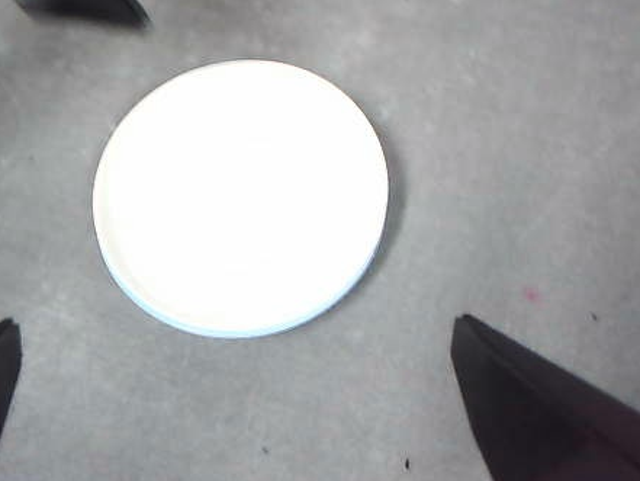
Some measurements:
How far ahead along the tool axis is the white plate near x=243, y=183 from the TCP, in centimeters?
34.3 cm

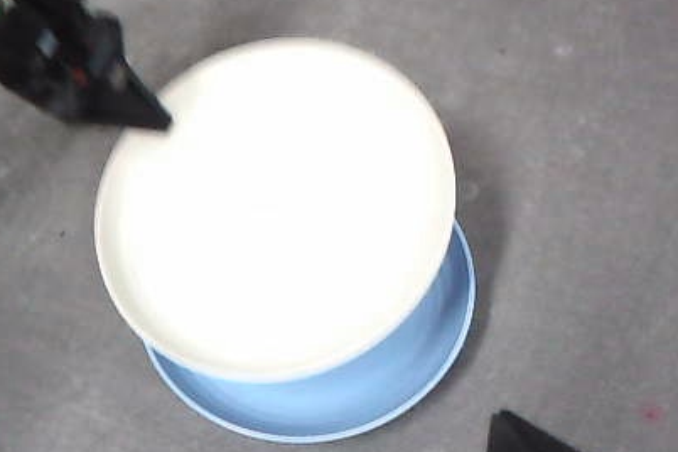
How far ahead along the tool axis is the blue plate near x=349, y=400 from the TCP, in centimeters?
26.6 cm

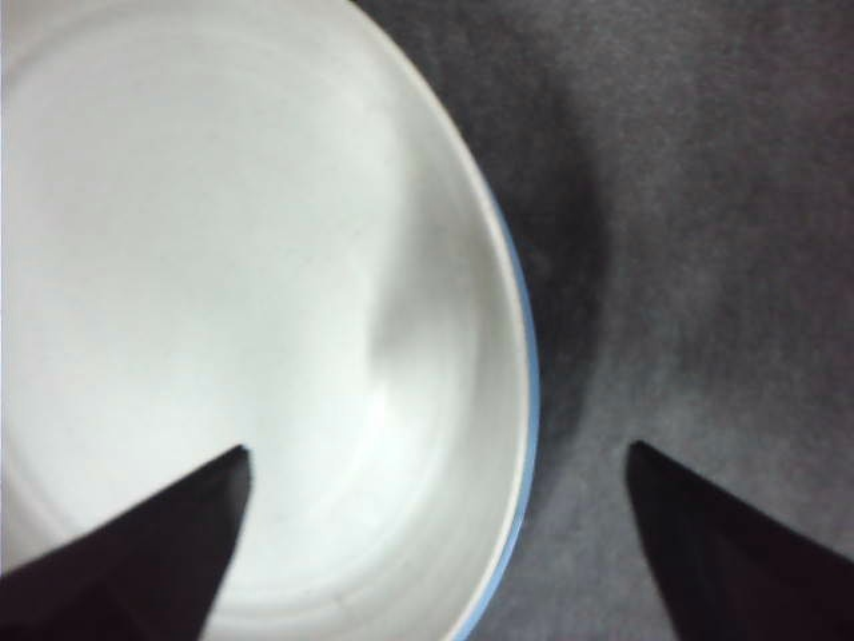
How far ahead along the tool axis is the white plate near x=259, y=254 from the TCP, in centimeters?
6.6 cm

